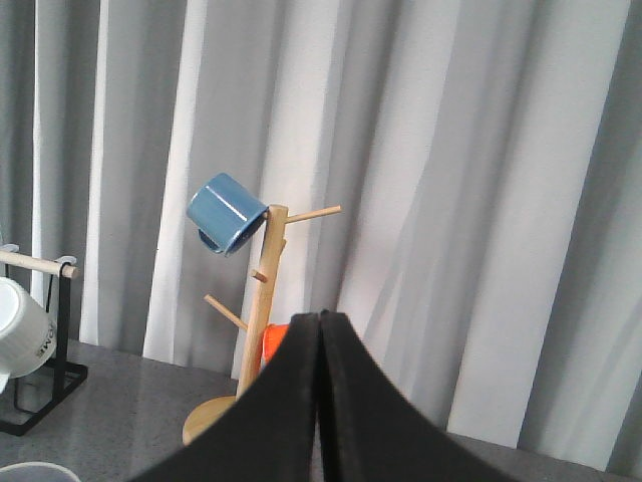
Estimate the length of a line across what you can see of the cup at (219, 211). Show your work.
Physical size ≈ 7.6 cm
Opposite edges: (196, 192), (249, 237)
Size in the image = √((249 - 196)² + (237 - 192)²) = 70 px
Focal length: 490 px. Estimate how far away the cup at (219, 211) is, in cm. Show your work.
Depth = focal length × physical size / size in the image = 490 × 7.6 / 70 = 53.2 cm
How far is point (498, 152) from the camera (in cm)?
61.8
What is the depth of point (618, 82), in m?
0.575
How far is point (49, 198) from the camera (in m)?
0.704
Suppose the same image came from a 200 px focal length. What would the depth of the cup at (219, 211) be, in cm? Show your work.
Depth = focal length × physical size / size in the image = 200 × 7.6 / 70 = 21.7 cm
